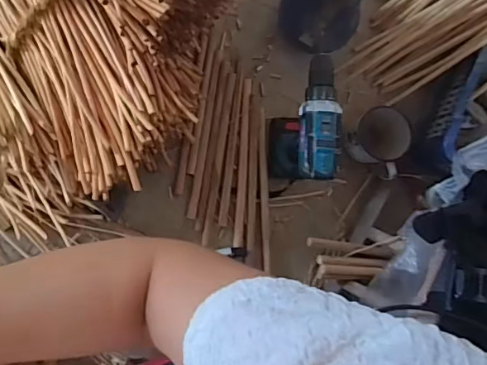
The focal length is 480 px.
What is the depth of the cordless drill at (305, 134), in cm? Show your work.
Opposite edges: (315, 55), (315, 180)
True size ≈ 20.5 cm
Apparent size = 180 − 55 = 125 px
Distance from the camera = focal length × true size / apparent size = 480 × 20.5 / 125 = 78.7 cm
